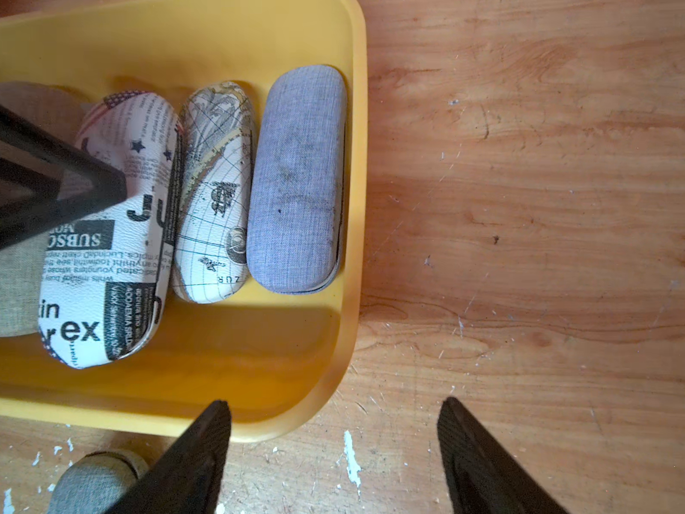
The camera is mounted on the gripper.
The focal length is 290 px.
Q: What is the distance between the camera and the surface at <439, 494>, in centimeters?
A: 17.2
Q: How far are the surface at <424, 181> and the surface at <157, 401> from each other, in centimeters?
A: 20.9
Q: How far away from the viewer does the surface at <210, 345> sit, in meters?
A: 0.210
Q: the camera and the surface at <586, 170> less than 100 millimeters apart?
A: No
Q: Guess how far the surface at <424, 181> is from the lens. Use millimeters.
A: 212
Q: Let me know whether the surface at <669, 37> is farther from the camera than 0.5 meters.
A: No
